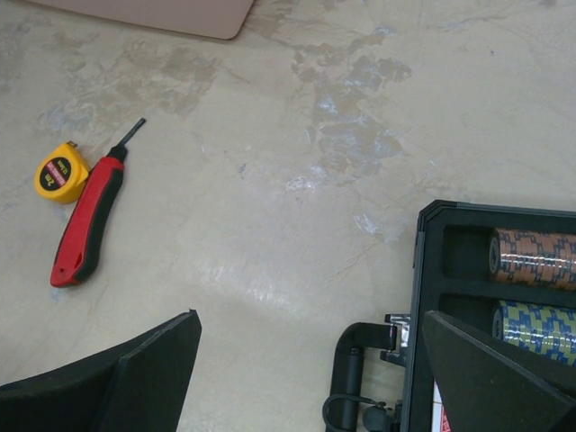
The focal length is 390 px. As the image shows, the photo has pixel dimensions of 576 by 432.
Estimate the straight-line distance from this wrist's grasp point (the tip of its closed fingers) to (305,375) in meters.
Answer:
0.210

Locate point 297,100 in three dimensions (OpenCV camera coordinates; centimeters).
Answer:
(1.1, -12.1, 41.1)

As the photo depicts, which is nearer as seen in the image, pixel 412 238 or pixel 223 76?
pixel 412 238

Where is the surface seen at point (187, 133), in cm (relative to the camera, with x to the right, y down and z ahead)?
(-10.9, -9.0, 43.7)

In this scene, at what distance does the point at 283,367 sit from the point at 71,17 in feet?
1.728

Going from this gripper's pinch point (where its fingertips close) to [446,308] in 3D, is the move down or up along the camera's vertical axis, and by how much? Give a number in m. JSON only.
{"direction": "down", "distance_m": 0.030}

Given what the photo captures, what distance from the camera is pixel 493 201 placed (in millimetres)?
329

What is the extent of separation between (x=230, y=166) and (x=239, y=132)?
0.039 metres

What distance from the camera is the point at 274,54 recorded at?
0.437 metres

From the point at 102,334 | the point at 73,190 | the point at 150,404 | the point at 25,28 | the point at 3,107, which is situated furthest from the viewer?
the point at 25,28

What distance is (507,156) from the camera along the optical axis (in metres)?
0.336

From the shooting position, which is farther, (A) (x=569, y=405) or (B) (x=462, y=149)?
(B) (x=462, y=149)

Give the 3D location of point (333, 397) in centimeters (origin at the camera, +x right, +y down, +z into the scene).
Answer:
(3.5, 13.9, 29.5)

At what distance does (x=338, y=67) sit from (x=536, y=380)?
38.8 centimetres

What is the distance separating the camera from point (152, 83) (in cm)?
47.1

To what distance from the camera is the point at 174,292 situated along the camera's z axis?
1.269 feet

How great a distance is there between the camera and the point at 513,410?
0.254 ft

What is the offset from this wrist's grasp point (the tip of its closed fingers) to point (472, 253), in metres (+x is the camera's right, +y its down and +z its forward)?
(0.133, -0.009, 0.145)

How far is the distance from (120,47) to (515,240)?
495 millimetres

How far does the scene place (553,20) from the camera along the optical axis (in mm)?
360

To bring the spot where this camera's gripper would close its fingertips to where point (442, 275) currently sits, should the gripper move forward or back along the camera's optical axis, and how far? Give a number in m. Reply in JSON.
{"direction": "forward", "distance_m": 0.130}

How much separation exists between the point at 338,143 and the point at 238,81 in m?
0.141

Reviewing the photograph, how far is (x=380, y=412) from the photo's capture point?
0.918 ft

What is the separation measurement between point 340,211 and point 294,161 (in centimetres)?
7.2

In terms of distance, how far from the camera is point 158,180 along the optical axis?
0.429 metres

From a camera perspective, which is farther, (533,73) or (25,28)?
(25,28)

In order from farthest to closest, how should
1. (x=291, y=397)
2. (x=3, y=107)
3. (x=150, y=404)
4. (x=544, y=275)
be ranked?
(x=3, y=107)
(x=291, y=397)
(x=544, y=275)
(x=150, y=404)
